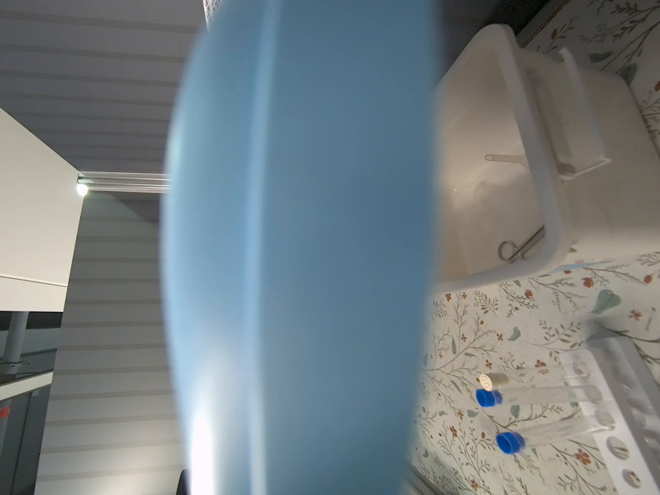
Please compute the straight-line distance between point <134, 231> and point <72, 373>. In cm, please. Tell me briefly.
Looks like 38.5 cm.

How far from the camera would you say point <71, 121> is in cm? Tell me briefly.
About 53.3 cm.

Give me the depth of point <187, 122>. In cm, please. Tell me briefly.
6.5 cm, roughly.

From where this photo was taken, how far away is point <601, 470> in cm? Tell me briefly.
Somewhere near 37.2 cm.

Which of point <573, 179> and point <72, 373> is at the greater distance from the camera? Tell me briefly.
I think point <72, 373>.

